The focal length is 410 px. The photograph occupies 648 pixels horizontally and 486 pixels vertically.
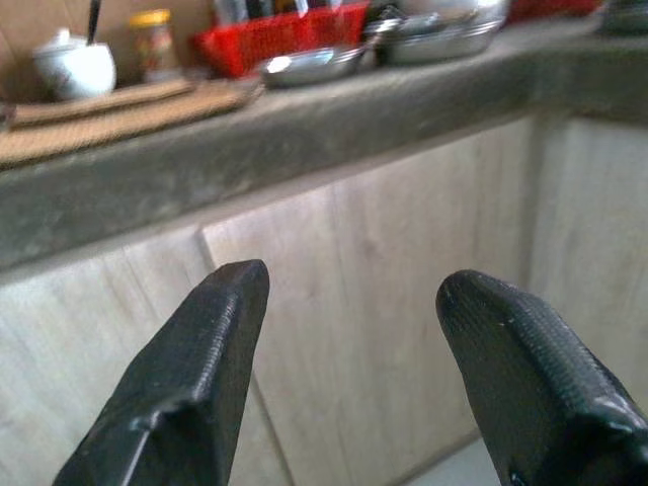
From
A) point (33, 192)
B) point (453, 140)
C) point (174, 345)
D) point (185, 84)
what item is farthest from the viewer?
point (185, 84)

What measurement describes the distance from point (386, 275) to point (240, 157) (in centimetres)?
26.7

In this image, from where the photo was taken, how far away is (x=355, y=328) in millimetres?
594

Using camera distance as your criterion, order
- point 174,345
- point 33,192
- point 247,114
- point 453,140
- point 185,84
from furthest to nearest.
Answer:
point 185,84, point 453,140, point 247,114, point 33,192, point 174,345

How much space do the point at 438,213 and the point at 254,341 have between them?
1.689 feet

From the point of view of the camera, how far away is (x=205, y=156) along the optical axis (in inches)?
15.99

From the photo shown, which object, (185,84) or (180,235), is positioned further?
(185,84)

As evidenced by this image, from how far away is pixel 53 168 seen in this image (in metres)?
0.36

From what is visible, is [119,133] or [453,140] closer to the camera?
[119,133]

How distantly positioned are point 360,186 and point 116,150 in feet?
0.87

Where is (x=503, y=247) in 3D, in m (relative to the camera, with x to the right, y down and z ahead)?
(0.285, 0.009, 0.664)

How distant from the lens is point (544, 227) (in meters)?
0.66

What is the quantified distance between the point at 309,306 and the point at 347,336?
92mm

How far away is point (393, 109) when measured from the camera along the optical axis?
0.48 m

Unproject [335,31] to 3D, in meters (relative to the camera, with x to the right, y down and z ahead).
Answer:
(0.016, -0.386, 0.754)

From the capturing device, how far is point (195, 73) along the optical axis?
2.702ft

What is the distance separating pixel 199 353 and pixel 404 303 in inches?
22.57

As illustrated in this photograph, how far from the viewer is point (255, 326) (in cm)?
9.2

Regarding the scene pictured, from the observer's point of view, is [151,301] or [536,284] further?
[536,284]

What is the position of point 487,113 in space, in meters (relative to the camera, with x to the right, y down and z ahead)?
(0.211, -0.169, 0.541)

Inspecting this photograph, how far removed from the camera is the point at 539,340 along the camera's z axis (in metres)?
0.07

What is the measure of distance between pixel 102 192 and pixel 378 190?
11.89 inches

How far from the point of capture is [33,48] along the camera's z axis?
744 millimetres
